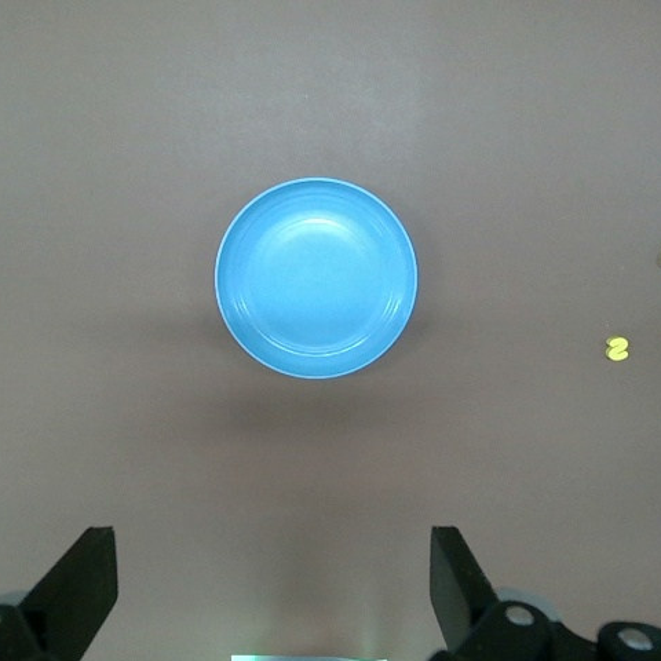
Question: In the end effector frame, what up/down move lines me up with the blue plate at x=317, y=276?
Answer: Target offset 9.0cm up.

Question: Lateral offset direction of the blue plate relative to the TCP: left or right?
Answer: Should be right.

Question: How deep is the blue plate relative to the fingertips, in the gripper's pointing direction?
Answer: 38.1cm.

